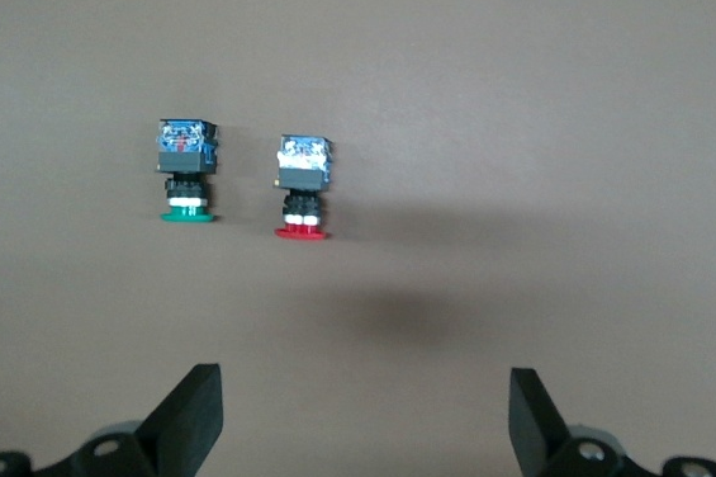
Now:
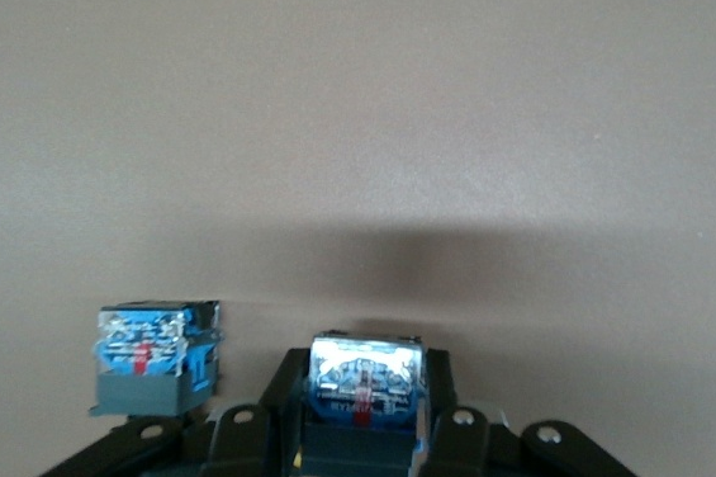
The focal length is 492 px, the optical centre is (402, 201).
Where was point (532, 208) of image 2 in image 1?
[378, 81]
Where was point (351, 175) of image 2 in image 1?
[287, 61]
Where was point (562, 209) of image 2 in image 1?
[393, 82]
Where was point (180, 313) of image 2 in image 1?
[200, 123]
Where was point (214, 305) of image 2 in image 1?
[215, 127]
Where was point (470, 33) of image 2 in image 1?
out of view
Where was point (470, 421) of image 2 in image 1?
on the gripper
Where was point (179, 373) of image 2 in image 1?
[200, 151]
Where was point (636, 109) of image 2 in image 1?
[432, 32]
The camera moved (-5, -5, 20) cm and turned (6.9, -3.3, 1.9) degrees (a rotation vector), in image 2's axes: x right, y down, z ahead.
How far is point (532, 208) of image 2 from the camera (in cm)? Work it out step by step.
Match in image 1: (378, 81)
Lens distortion: small
Corrected for the turn = (378, 81) rotated by (-6.9, 3.3, -1.9) degrees = (404, 143)
Parallax in x = 404 − 532 = -128 px
Pixels from centre = 404 − 402 = 2 px
Depth = (focal length × move right − pixels from centre × move ahead) / parallax = (492 × (-5) − 2 × 20) / (-128) = (-2460 − 40) / (-128) = -2500 / (-128) = 19.5 cm
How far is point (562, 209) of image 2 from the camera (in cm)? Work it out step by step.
Match in image 1: (393, 82)
Lens distortion: small
Corrected for the turn = (393, 82) rotated by (-6.9, 3.3, -1.9) degrees = (418, 143)
Parallax in x = 418 − 562 = -144 px
Pixels from centre = 418 − 402 = 16 px
Depth = (focal length × move right − pixels from centre × move ahead) / parallax = (492 × (-5) − 16 × 20) / (-144) = (-2460 − 320) / (-144) = -2780 / (-144) = 19.3 cm
